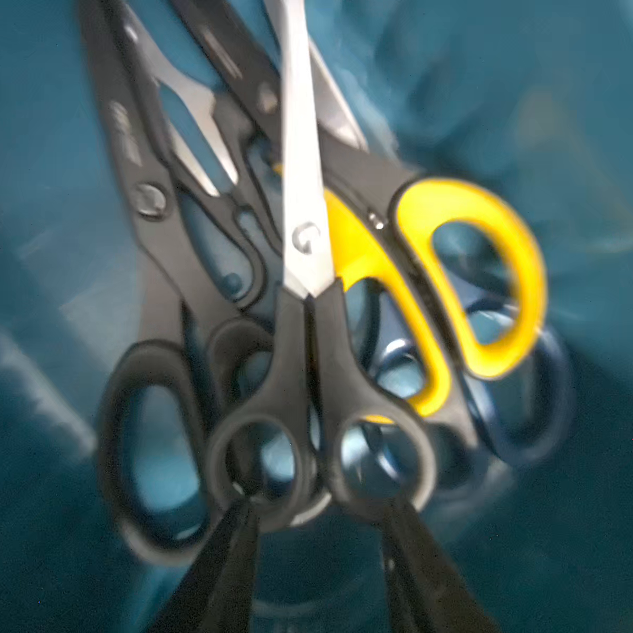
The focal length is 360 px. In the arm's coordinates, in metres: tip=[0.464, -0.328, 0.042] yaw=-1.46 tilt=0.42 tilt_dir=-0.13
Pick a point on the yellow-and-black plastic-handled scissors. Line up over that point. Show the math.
Yellow-and-black plastic-handled scissors: pixel (387, 205)
Where the gripper would land: (308, 481)
Offset right in the picture ~ 0.019 m
Offset up in the picture ~ 0.076 m
Picture right, in the arm's axes = (cos(yaw), sin(yaw)) = (cos(-1.46), sin(-1.46)) = (0.111, -0.994)
Picture up, in the arm's axes = (-sin(yaw), cos(yaw)) = (0.994, 0.111)
Move = offset right * picture right + offset up * picture up = 0.019 * (0.111, -0.994) + 0.076 * (0.994, 0.111) = (0.078, -0.010) m
New position = tip + move = (0.464, -0.328) + (0.078, -0.010) = (0.542, -0.338) m
Length of the move = sqrt(0.078**2 + (-0.010)**2) = 0.079 m
Already lined up (within 0.02 m)? 0.079 >= 0.02, so no
